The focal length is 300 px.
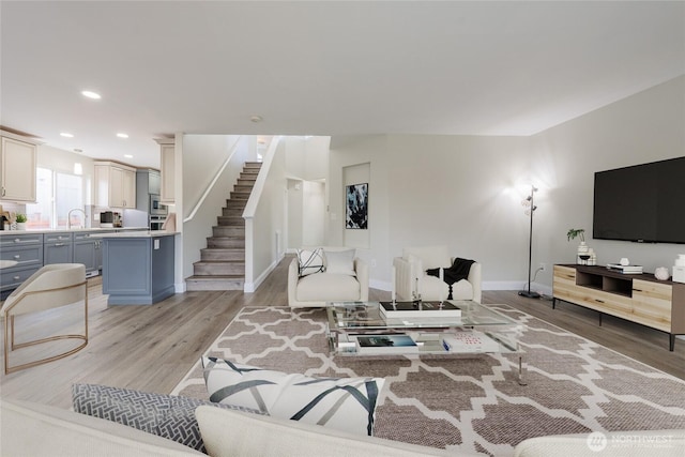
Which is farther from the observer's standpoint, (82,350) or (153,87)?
(153,87)

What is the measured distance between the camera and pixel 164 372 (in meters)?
2.13

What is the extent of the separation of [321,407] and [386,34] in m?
2.39

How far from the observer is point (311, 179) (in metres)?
8.95

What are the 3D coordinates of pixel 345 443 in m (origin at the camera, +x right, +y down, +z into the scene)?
(0.00, 0.31, 0.43)

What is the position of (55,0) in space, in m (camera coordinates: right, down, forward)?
(-1.78, -1.41, 1.83)

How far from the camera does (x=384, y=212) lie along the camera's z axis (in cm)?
481

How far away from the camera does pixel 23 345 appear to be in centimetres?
254

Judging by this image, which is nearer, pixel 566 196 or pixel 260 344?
pixel 260 344

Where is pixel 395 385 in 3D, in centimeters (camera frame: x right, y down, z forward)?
(36, 105, 199)

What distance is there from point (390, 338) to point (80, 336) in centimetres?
280

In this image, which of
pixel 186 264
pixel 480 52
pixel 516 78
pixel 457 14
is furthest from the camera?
pixel 186 264

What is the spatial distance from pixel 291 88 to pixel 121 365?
9.29 ft

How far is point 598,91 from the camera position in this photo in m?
3.12

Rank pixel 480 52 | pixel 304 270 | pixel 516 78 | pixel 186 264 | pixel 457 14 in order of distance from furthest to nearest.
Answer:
pixel 186 264 → pixel 304 270 → pixel 516 78 → pixel 480 52 → pixel 457 14

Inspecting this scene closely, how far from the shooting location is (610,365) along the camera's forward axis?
225cm

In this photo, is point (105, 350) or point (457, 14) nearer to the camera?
point (457, 14)

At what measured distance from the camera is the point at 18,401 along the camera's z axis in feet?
1.62

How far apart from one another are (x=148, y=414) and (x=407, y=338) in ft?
6.20

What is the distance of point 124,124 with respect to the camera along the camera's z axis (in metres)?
4.13

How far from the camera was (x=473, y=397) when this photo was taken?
1.85 meters

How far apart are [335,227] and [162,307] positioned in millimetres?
3188

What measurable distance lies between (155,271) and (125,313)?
64 centimetres
